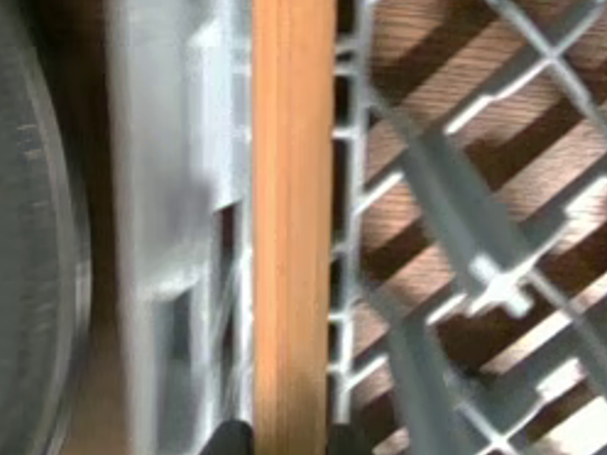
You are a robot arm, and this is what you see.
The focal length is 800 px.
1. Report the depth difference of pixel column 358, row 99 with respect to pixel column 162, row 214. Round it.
Around 8 cm deeper.
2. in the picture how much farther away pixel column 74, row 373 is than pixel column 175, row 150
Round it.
Approximately 11 cm.
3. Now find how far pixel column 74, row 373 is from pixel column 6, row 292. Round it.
About 3 cm apart.
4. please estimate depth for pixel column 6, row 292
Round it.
Estimated at 23 cm.
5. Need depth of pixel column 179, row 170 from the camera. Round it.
12 cm from the camera.
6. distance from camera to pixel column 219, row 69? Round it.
Estimated at 15 cm.
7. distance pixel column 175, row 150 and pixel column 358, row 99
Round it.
I get 9 cm.
